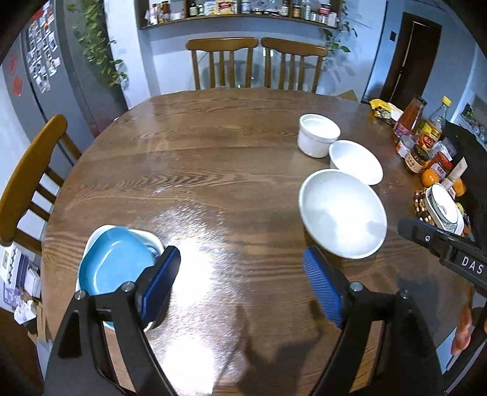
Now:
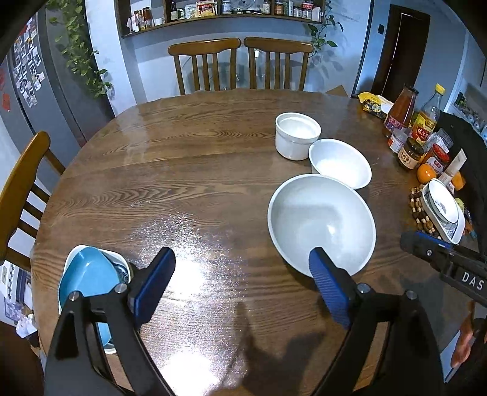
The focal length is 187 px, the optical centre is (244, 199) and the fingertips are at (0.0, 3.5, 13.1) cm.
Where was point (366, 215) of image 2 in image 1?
[379, 210]
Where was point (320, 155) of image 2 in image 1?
[339, 154]
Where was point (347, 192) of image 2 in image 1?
[364, 187]
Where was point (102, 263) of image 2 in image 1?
[130, 243]
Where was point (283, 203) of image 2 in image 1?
[309, 194]
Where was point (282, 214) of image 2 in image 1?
[308, 204]
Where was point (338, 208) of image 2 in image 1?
[356, 202]
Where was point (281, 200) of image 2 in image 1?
[307, 191]
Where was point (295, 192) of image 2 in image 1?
[319, 185]
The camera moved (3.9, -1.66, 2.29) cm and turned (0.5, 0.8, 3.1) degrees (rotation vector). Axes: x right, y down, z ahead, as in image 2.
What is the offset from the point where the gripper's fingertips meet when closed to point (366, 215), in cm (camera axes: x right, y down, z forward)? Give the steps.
Same point in image 1: (379, 210)
Lens distortion: too large to triangulate
Depth by eye ~ 20.0 cm
Right of the camera ~ 15.4 cm
Down from the camera ~ 2.1 cm
From the fingertips = (right, down, depth) - fingertips = (15.4, 2.1, 20.0) - (0.0, 3.5, 13.1) = (15.4, -1.4, 6.9) cm
Between the fingers? no
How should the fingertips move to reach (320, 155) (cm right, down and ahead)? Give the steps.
Same point in image 1: (339, 154)
Lens distortion: too large to triangulate
Depth by eye ~ 30.5 cm
Right of the camera ~ 13.4 cm
Down from the camera ~ -7.7 cm
From the fingertips = (right, down, depth) - fingertips = (13.4, -7.7, 30.5) - (0.0, 3.5, 13.1) = (13.4, -11.2, 17.4) cm
Between the fingers? no
